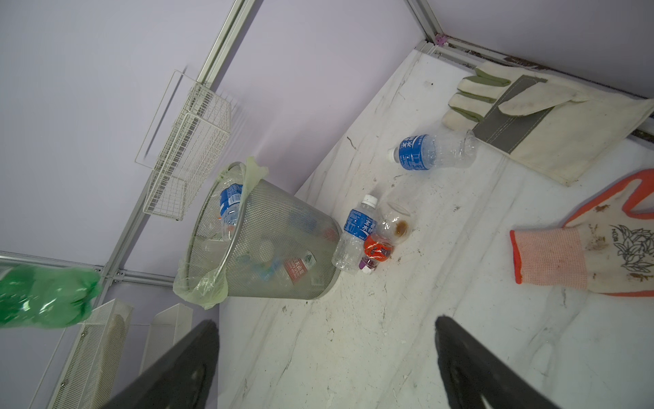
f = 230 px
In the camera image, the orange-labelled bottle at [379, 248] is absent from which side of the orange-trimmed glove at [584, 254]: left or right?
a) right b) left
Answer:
a
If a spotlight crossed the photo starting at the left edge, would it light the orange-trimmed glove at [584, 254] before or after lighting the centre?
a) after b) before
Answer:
a
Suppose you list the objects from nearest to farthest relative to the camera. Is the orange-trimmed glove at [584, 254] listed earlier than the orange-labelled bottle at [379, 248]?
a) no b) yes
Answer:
b
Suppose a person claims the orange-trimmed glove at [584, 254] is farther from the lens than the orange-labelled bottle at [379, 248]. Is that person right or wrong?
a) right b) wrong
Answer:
b
